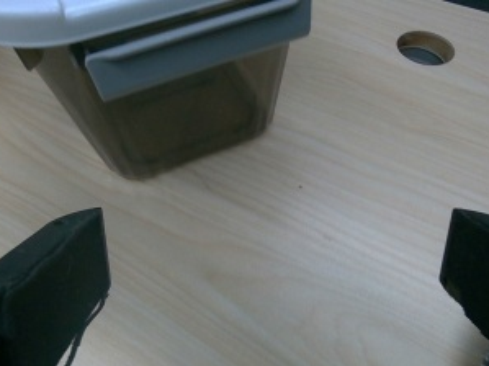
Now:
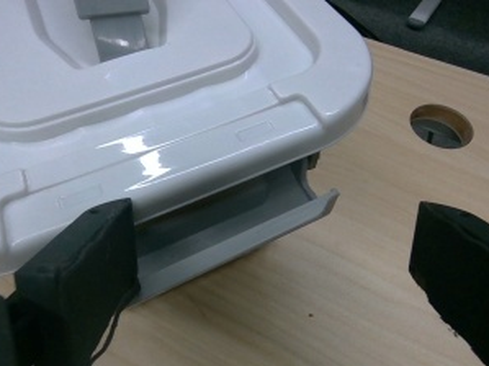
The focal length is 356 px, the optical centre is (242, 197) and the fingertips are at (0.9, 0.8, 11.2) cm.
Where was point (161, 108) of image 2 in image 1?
out of view
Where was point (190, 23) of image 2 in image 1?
out of view
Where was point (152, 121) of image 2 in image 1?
out of view
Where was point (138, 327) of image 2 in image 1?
[150, 195]
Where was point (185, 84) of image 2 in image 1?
out of view
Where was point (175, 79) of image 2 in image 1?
out of view
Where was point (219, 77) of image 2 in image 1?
out of view
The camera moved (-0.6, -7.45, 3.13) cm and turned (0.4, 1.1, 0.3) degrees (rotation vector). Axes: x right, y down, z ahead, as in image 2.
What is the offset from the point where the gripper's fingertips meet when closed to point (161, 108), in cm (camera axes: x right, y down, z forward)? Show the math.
In image 1: out of view, so can't triangulate
Estimated depth ≈ 12.6 cm
Right of the camera = (x − centre x) × depth ÷ focal length = (161 − 242) × 12.6 ÷ 356 = -2.9 cm
Down from the camera = (y − centre y) × depth ÷ focal length = (108 − 197) × 12.6 ÷ 356 = -3.1 cm
Offset = (right, down, depth) − fingertips = (-2.9, -3.1, 12.6) − (0.9, 0.8, 11.2) = (-3.8, -3.9, 1.4) cm
Would closing now pinch that exact spot? no
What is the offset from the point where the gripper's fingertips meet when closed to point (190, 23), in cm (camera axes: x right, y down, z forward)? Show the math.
In image 1: out of view, so can't triangulate
Estimated depth ≈ 14.4 cm
Right of the camera = (x − centre x) × depth ÷ focal length = (190 − 242) × 14.4 ÷ 356 = -2.1 cm
Down from the camera = (y − centre y) × depth ÷ focal length = (23 − 197) × 14.4 ÷ 356 = -7.0 cm
Offset = (right, down, depth) − fingertips = (-2.1, -7.0, 14.4) − (0.9, 0.8, 11.2) = (-3.0, -7.8, 3.2) cm
Would closing now pinch that exact spot? no
